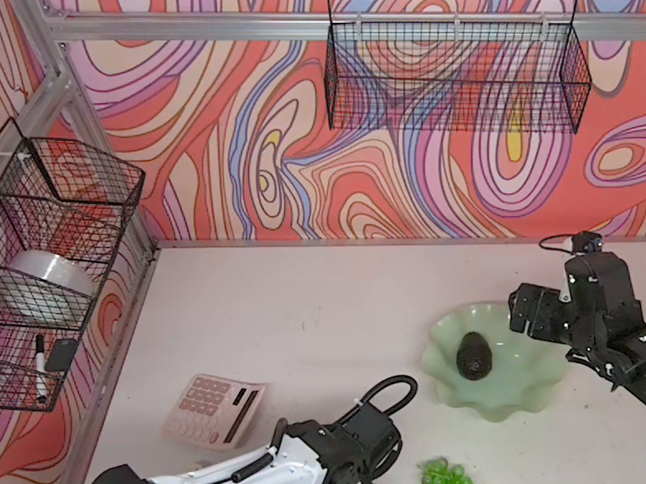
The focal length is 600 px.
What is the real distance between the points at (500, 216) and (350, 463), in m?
0.737
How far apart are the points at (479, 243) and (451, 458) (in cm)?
50.2
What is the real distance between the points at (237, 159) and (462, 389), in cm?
59.5
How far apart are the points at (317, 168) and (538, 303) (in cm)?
56.8
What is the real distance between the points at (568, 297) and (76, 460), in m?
0.819
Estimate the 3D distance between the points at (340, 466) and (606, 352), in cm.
30.3
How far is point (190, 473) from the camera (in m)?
0.512
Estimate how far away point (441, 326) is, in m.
1.034
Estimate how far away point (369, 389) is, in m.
0.748
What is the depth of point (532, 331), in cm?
77.4
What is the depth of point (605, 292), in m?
0.642
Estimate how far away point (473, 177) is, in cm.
117.6
